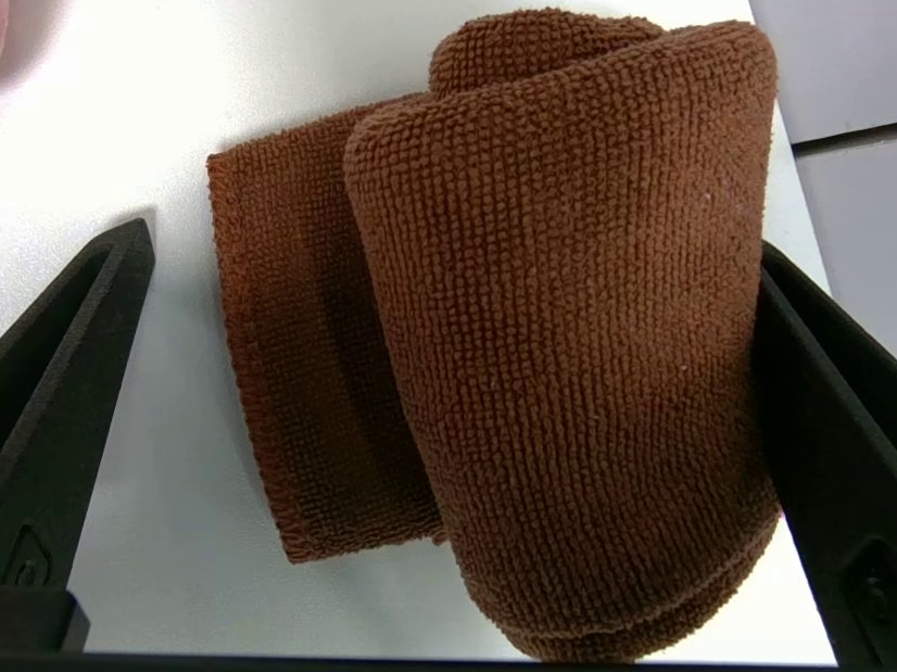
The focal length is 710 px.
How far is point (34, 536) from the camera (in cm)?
7.6
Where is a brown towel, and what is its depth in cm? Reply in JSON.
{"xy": [526, 252], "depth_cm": 8.5}
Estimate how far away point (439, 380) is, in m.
0.092
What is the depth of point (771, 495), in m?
0.095
